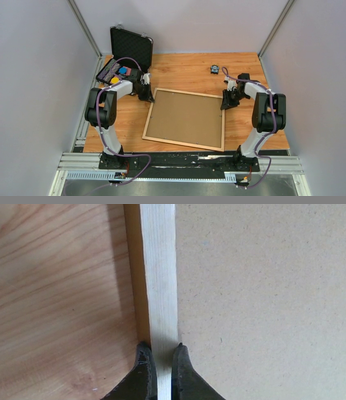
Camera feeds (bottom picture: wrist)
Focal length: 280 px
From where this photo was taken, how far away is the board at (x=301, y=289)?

~19.3 centimeters

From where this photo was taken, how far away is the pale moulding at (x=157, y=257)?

~12.5 centimeters

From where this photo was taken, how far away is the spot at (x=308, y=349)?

~22.9 centimeters

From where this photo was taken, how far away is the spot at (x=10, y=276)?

~11.1 centimeters

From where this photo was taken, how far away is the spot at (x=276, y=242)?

~16.5 centimeters

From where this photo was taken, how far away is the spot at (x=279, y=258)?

~17.0 centimeters

